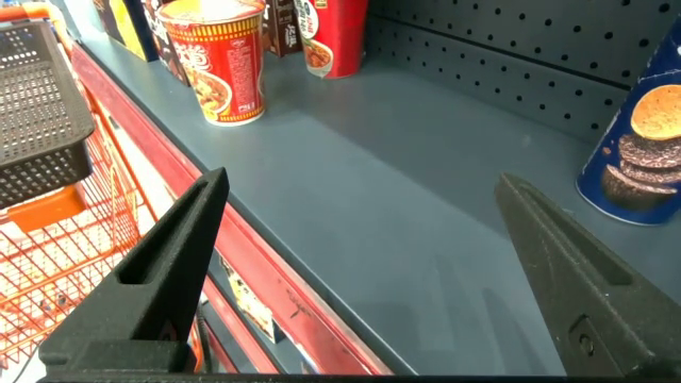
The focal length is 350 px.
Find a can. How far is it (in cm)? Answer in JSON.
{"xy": [332, 19], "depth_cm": 41.9}
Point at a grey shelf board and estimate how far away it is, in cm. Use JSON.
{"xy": [372, 157], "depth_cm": 35.0}
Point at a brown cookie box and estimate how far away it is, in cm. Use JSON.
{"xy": [280, 28], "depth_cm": 50.0}
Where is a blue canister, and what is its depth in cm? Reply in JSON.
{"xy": [630, 177], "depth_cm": 25.4}
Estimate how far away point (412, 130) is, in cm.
38.0
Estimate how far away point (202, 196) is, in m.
0.106
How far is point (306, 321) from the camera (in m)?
0.251
